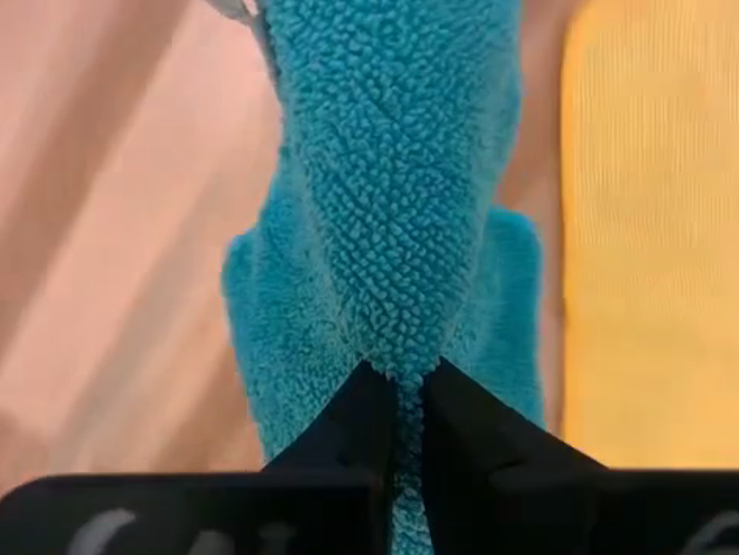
1. Compute the depth of the point at (236,124) in camera coordinates.
9.2 inches
2. Compute the depth of the point at (333,410) in camera coordinates.
2.9 inches
3. Compute the depth of the point at (391,46) in camera coordinates.
3.5 inches
4. Compute the depth of the point at (317,116) in camera coordinates.
3.7 inches
5. Compute the depth of the point at (208,83) in camera coordinates.
9.0 inches
